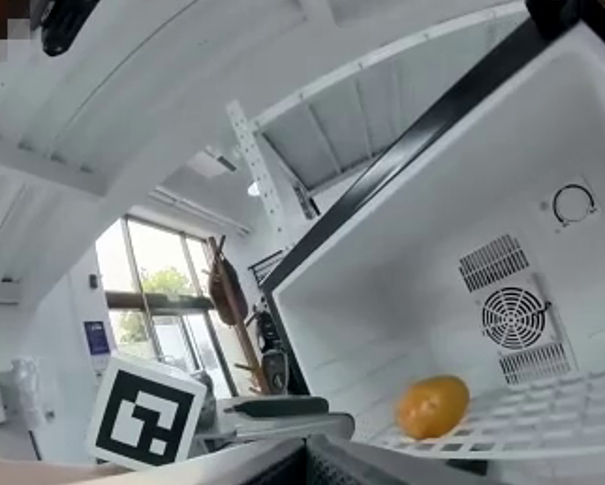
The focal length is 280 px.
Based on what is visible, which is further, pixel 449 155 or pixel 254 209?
pixel 254 209

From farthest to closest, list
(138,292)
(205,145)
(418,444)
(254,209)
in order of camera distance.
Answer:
(254,209), (138,292), (205,145), (418,444)

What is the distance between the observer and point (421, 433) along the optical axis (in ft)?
0.808

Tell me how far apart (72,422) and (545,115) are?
3.735 metres

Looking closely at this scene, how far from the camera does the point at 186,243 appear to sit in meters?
6.033

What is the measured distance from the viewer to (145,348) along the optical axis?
376.7 centimetres

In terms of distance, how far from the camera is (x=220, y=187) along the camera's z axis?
18.982 feet

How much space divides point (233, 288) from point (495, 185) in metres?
1.002

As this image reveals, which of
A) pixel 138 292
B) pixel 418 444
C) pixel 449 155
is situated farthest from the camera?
pixel 138 292

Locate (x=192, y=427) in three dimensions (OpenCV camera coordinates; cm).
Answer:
(-6.9, 11.0, 14.3)

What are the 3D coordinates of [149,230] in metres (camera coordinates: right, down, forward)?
(-2.924, -0.304, 5.130)

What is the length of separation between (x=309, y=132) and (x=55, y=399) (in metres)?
3.394

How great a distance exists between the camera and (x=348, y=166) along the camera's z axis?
1356mm

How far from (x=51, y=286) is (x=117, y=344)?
1.471m

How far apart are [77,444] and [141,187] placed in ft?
8.785

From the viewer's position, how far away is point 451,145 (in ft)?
0.551

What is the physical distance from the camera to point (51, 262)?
2.143 meters

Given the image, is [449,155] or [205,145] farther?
[205,145]

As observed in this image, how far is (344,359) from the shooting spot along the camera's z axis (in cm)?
35.3

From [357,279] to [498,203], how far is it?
21.5 cm

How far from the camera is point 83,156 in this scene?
67.35 inches

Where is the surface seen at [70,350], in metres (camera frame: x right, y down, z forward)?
(-2.683, 1.124, 2.564)

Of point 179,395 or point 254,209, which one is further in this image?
point 254,209
